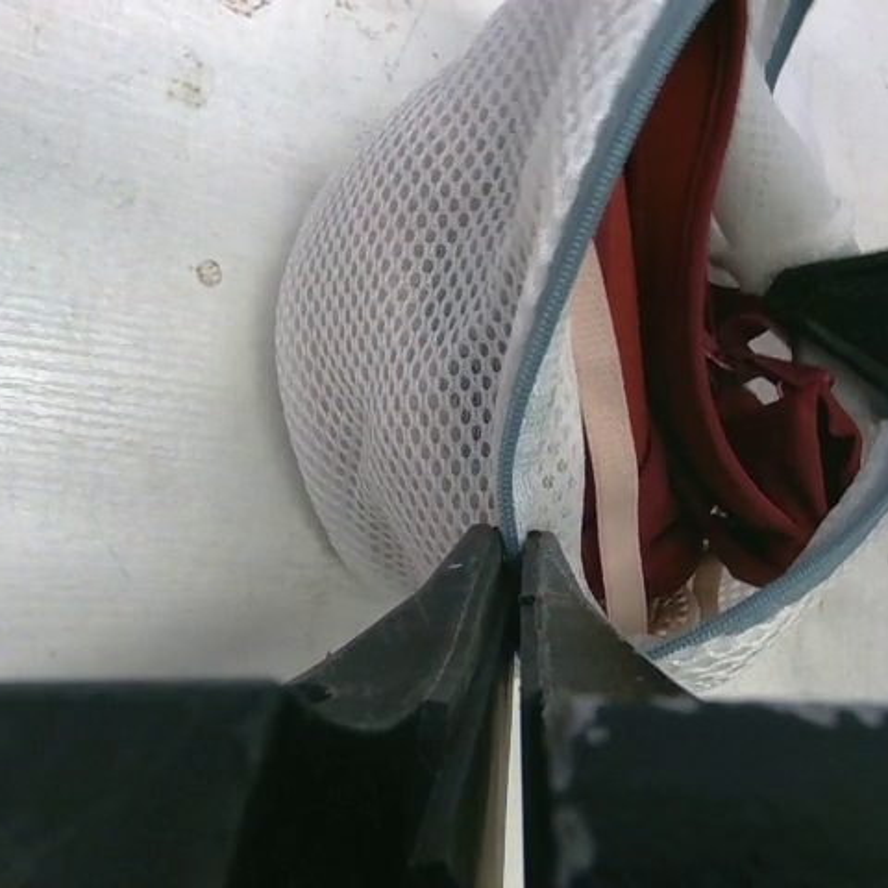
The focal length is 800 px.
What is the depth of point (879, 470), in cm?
19.9
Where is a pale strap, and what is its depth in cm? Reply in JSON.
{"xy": [594, 343], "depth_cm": 15.5}
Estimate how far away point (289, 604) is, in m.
0.215
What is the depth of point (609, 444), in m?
0.159
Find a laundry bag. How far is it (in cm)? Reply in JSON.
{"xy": [594, 174], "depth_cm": 12.3}
